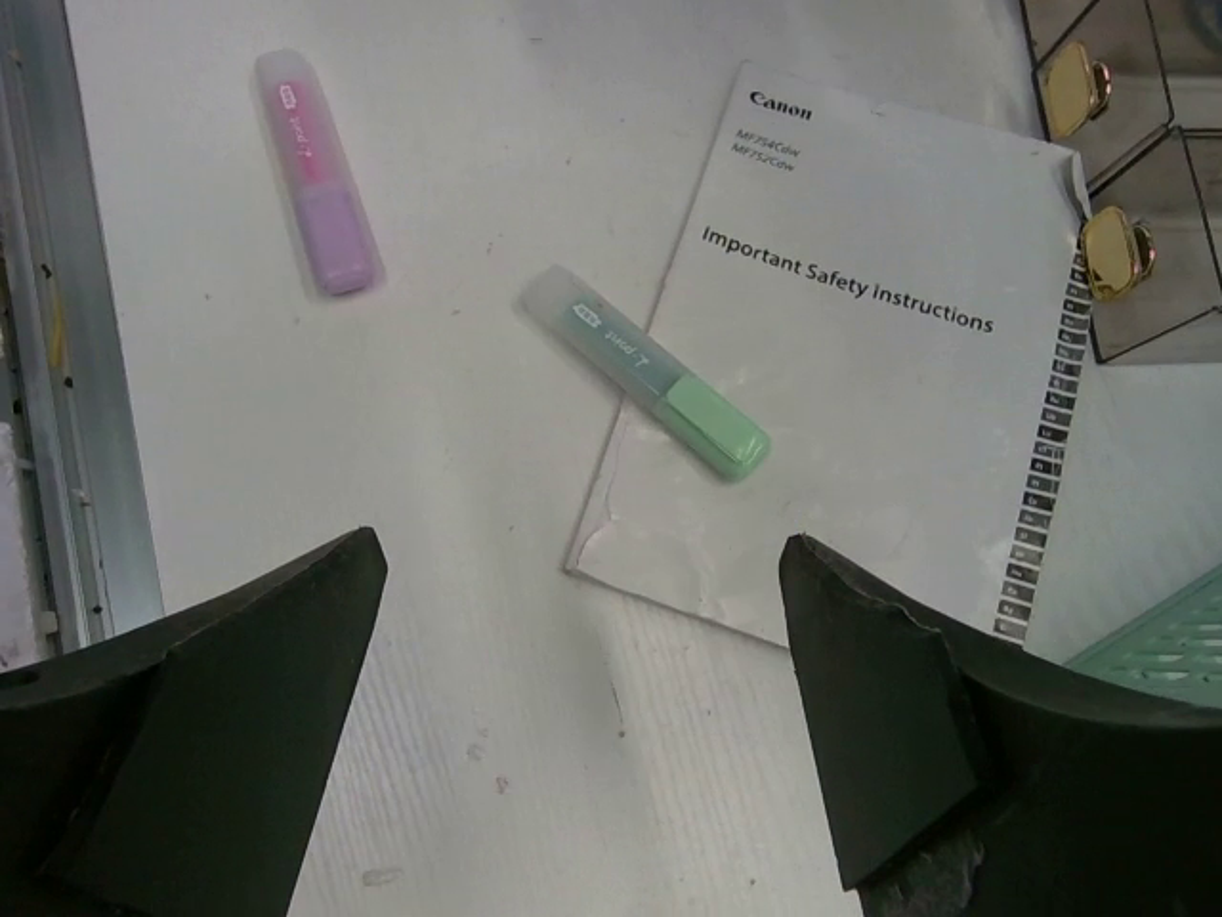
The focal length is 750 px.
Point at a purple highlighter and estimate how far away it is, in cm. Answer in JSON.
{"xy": [316, 169], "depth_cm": 31.2}
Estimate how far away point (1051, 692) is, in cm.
7.3
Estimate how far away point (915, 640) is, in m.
0.092
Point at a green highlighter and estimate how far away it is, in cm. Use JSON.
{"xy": [652, 369], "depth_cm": 30.0}
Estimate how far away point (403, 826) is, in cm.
27.1
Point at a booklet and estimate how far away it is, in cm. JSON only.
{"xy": [871, 373], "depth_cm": 32.1}
